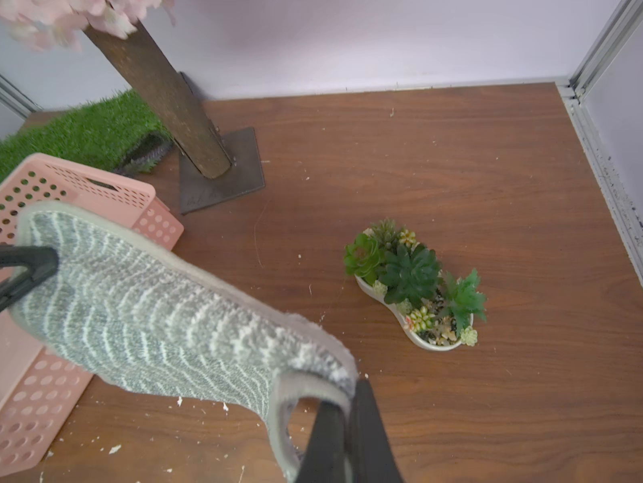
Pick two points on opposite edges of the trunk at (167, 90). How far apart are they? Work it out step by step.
Real size ≈ 5.6 cm
Endpoints: (149, 105), (182, 78)
Size in the image = sqrt((182 - 149)^2 + (105 - 78)^2) = 43 px
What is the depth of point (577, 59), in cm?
49.3
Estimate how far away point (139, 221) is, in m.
0.371
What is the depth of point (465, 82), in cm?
52.4
